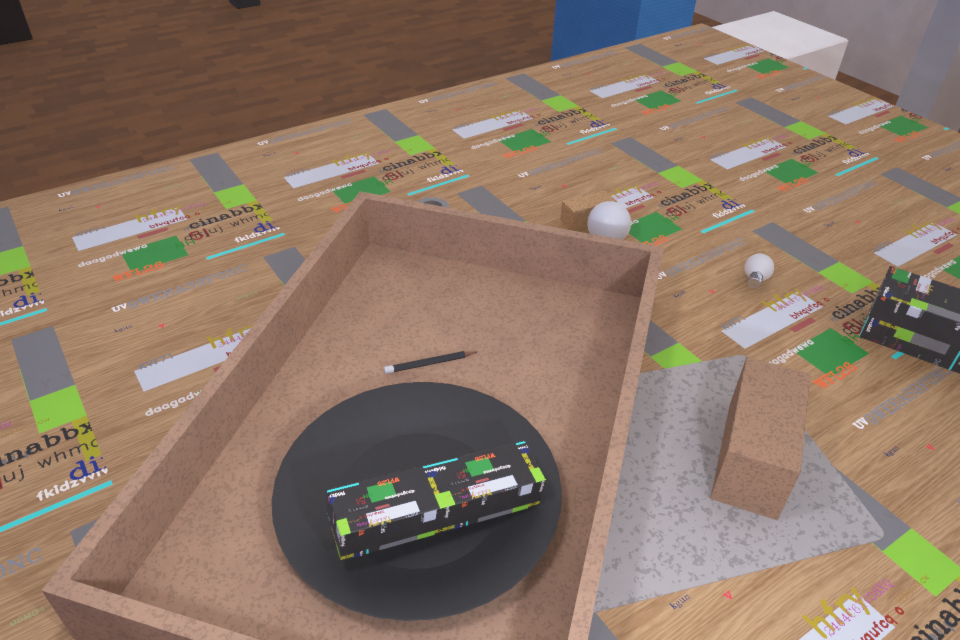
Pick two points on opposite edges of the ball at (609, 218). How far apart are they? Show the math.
Real size: about 5.5 cm
Edges: (589, 215), (630, 222)
Size in the image = sqrt((630 - 589)^2 + (222 - 215)^2) = 42 px
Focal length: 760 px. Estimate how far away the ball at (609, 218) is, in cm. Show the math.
Depth = focal length * real size / size in the image = 760 * 5.5 / 42 = 99.5 cm
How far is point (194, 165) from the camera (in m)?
1.197
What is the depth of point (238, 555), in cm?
67.9
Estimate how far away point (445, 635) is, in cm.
62.9
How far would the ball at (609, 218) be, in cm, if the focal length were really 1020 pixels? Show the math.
Depth = focal length * real size / size in the image = 1020 * 5.5 / 42 = 133.6 cm
